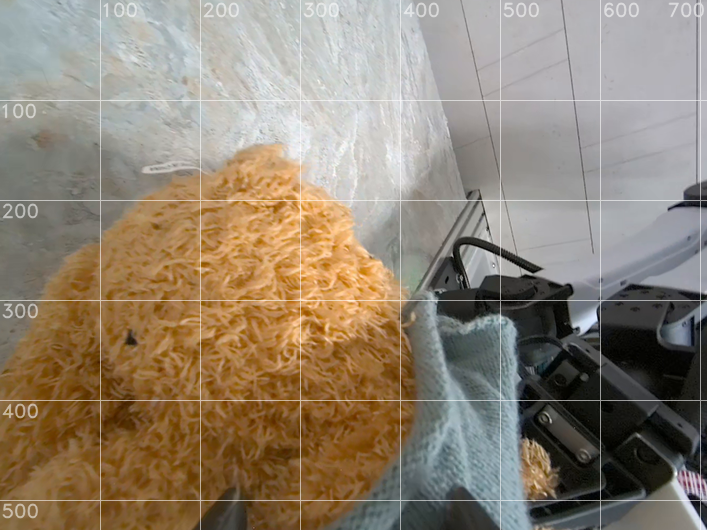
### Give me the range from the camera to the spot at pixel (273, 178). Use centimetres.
13

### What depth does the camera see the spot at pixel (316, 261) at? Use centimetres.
12

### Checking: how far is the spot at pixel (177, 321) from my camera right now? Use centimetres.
10

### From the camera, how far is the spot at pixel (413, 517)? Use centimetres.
8

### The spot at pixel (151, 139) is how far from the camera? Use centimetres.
21

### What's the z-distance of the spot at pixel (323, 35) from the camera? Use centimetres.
36

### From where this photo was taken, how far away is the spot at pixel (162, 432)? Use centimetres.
10

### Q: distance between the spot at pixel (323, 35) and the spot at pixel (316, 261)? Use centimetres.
32

